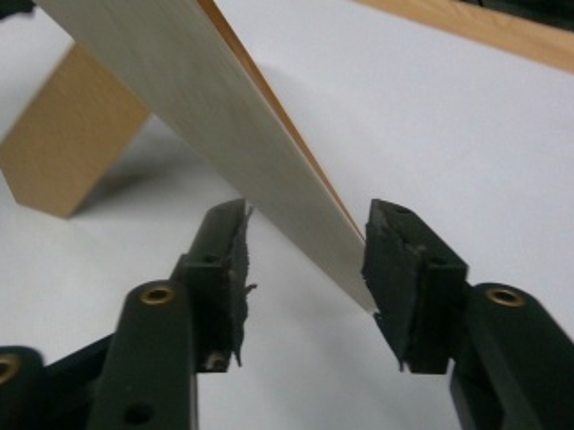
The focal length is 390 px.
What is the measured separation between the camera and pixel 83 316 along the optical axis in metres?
0.21

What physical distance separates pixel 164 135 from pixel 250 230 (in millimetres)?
119

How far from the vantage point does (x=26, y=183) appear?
253 mm

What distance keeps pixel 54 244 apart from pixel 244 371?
5.91 inches

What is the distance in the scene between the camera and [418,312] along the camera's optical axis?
0.08 meters

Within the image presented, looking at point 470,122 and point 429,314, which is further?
point 470,122

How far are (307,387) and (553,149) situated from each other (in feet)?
0.71

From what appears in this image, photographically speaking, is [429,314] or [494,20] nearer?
[429,314]

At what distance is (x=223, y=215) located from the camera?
9.4 cm

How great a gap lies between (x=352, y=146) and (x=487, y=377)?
222 millimetres

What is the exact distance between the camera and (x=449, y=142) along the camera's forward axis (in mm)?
270

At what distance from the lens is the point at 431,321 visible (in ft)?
0.25

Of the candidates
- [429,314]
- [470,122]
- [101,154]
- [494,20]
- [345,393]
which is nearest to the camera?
[429,314]

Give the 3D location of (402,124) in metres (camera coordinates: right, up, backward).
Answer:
(0.083, 0.065, -0.284)

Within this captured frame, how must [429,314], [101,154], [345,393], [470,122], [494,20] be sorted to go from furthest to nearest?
[494,20] → [470,122] → [101,154] → [345,393] → [429,314]

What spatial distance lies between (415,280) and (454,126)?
0.23 metres

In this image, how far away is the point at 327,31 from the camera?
37.4cm

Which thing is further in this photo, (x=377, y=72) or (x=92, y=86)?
(x=377, y=72)

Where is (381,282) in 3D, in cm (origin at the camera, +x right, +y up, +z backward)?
(2.2, -1.6, -9.3)

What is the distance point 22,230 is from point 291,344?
0.640ft

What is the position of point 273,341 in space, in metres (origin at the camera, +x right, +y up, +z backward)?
(-0.007, -0.063, -0.193)

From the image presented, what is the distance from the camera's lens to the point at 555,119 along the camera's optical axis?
275 millimetres

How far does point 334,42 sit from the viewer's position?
1.184 ft
